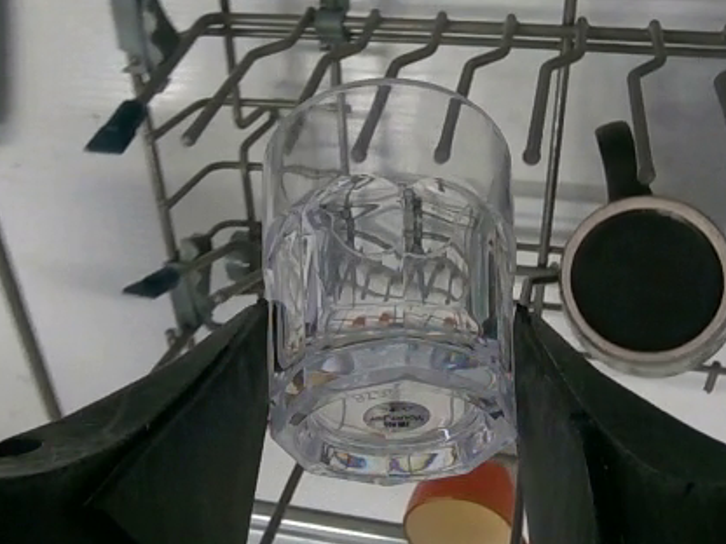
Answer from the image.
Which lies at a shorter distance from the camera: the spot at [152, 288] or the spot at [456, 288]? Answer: The spot at [456, 288]
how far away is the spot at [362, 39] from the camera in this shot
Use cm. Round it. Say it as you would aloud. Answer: Twenty-eight centimetres
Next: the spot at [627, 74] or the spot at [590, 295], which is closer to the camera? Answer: The spot at [590, 295]
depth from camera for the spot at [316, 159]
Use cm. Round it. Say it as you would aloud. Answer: Fifteen centimetres
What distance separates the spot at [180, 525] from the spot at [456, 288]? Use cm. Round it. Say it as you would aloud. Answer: Seven centimetres
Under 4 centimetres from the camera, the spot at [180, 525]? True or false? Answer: False
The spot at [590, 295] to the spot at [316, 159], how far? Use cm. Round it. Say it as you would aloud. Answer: Ten centimetres
